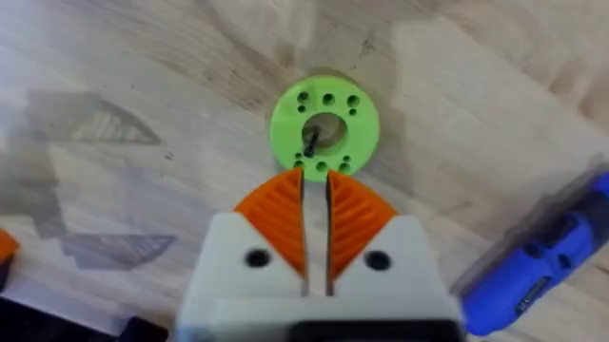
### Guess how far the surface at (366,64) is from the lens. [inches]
about 10.7 inches

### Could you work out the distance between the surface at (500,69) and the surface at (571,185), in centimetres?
about 14.5 centimetres

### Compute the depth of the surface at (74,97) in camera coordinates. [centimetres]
about 27.8 centimetres

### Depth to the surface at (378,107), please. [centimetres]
about 28.8 centimetres

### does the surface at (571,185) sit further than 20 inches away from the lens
no

